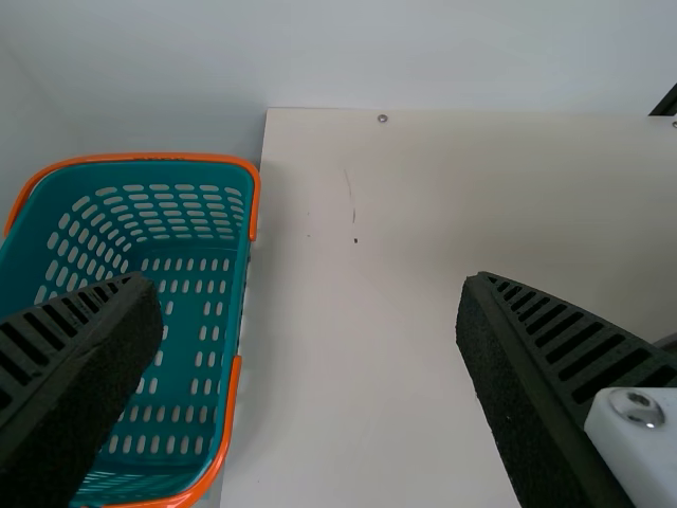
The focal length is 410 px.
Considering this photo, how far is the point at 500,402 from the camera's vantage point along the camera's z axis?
0.088 metres

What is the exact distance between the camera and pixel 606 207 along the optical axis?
541 millimetres

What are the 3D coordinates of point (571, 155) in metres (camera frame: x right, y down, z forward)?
(0.332, -0.132, 0.583)

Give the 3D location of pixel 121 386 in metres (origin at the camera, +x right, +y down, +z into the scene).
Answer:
(-0.049, 0.031, 0.093)

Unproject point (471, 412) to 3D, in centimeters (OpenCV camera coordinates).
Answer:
(13.7, 17.0, 42.3)

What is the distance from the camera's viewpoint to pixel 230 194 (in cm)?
56.2

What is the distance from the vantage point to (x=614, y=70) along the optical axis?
1.810ft

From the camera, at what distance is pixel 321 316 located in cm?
47.1

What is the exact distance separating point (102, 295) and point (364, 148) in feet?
1.696

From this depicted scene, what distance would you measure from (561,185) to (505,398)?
21.87 inches

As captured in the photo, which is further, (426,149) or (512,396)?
(426,149)

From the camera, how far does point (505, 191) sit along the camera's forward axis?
21.79 inches

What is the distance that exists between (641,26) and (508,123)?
0.182 metres

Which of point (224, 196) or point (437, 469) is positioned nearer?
point (437, 469)

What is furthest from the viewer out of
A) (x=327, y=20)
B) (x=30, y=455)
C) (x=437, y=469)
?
(x=327, y=20)

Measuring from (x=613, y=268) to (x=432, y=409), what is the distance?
288 mm

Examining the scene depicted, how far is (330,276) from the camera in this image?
19.48 inches

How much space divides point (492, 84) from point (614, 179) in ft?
0.698

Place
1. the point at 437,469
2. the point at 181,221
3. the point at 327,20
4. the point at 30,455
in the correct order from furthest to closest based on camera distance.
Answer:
the point at 181,221
the point at 327,20
the point at 437,469
the point at 30,455

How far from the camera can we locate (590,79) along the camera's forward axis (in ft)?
1.858

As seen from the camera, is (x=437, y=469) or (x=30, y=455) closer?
(x=30, y=455)

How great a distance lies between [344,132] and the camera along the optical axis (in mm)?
598

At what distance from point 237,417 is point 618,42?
63.7 cm
